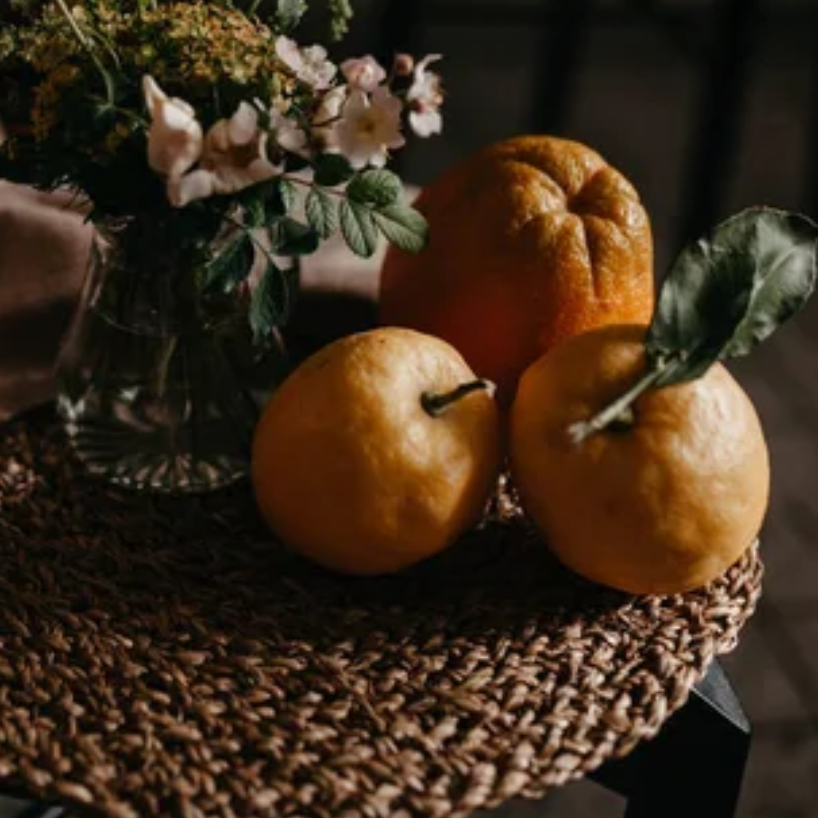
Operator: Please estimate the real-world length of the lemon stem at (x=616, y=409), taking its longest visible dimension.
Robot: Approx. 3.5 cm
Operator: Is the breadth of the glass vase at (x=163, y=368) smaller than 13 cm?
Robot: Yes
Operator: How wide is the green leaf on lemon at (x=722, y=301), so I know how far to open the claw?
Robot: Approx. 3.7 cm
